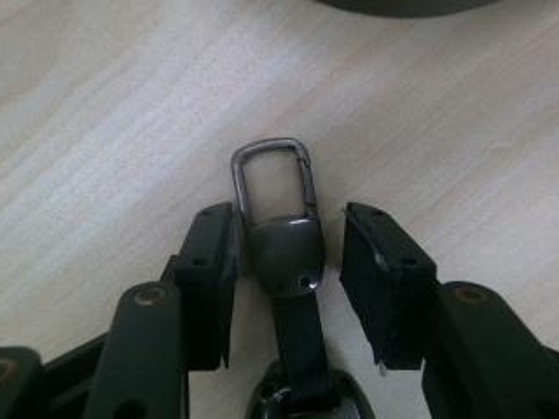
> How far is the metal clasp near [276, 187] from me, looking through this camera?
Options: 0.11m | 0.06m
0.11m
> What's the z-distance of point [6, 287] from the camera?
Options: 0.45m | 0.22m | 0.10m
0.10m
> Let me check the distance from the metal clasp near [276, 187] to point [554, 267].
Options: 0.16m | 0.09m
0.09m
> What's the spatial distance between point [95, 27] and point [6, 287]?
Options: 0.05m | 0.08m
0.08m
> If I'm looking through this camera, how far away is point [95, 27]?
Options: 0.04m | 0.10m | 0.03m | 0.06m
0.10m
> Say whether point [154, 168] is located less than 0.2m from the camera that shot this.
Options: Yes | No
Yes
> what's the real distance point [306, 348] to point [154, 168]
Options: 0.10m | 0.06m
0.06m
